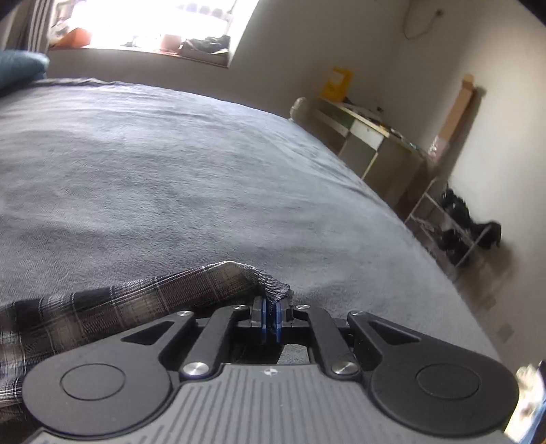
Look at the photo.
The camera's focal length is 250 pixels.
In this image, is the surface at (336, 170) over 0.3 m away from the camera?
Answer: Yep
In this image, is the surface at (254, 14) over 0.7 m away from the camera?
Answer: Yep
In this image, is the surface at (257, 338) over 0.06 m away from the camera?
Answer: Yep
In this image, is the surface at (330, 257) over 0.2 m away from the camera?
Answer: Yep
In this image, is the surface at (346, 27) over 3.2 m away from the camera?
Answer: Nope
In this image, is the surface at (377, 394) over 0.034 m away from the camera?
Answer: Yep
